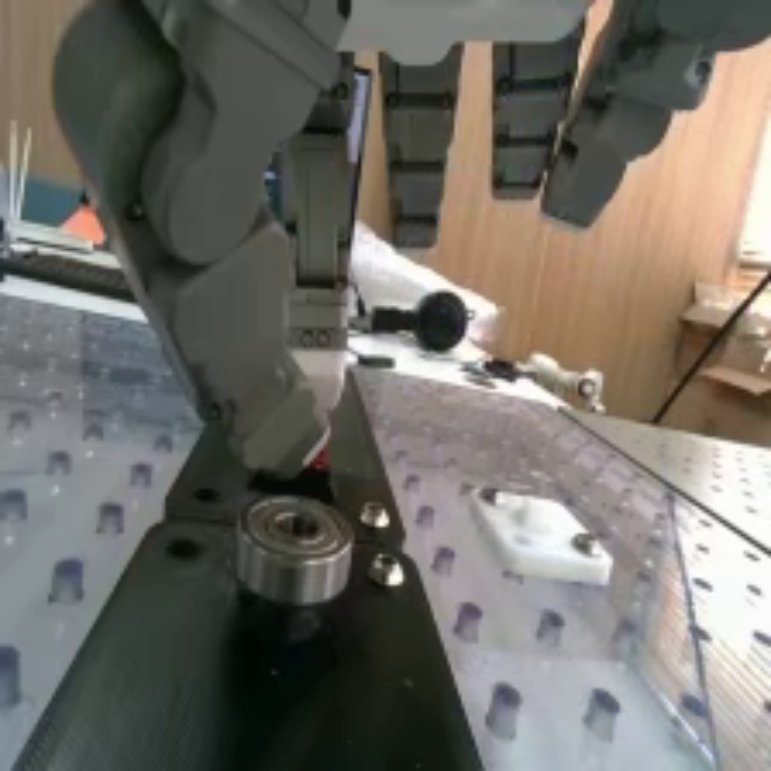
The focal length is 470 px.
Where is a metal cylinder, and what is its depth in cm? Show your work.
Position in the image: (294, 552)
Edge pixels: (239, 550), (349, 550)
Span in pixels = 349 - 239 = 110 px
Physical span ≈ 2.1 cm
Depth = focal length × physical span / span in pixels = 470 × 2.1 / 110 = 9.0 cm
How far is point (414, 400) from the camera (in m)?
0.32
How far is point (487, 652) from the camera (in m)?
0.12
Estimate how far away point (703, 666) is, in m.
0.13
